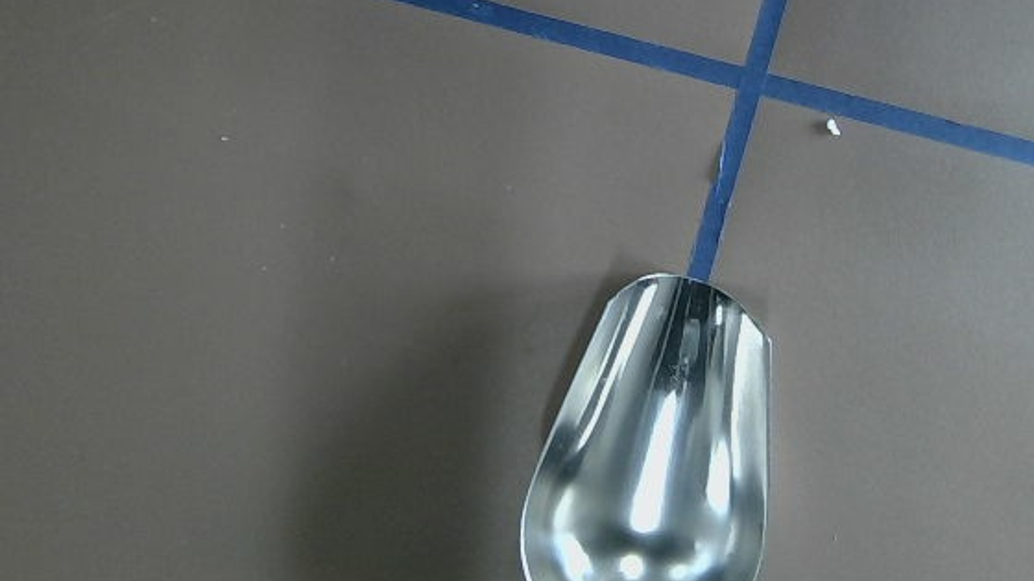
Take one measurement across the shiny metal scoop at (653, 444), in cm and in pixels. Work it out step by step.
True size ≈ 9.3 cm
Endpoints: (547, 443), (766, 447)
Size in pixels = √((766 - 547)² + (447 - 443)²) = 219 px
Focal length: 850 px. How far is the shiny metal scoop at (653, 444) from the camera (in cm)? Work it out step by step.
Distance from the camera = focal length × true size / size in pixels = 850 × 9.3 / 219 = 36.1 cm
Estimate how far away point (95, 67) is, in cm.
36.8
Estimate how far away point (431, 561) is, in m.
0.378
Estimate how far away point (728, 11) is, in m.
0.364
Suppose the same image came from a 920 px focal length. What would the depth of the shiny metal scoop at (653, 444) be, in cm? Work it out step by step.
Distance from the camera = focal length × true size / size in pixels = 920 × 9.3 / 219 = 39.1 cm
